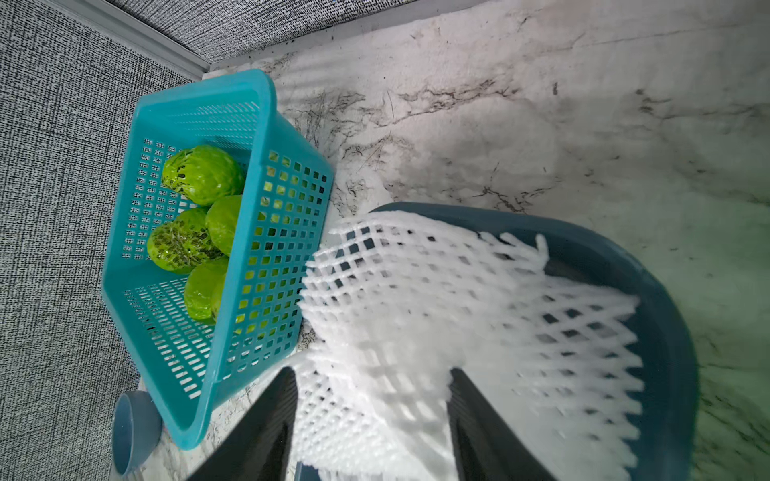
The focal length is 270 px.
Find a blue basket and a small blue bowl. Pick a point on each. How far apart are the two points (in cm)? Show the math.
Blue basket: at (196, 361), depth: about 27.5 cm
Small blue bowl: at (137, 423), depth: about 44.1 cm
Difference in the image plane: about 26.7 cm
Depth difference = 44.1 - 27.5 = 16.6 cm
Distance = sqrt(difference in the image plane^2 + depth difference^2) = sqrt(26.7^2 + 16.6^2) = 31.4 cm
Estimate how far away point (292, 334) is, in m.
0.278
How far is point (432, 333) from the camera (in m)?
0.111
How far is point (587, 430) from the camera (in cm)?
8.9
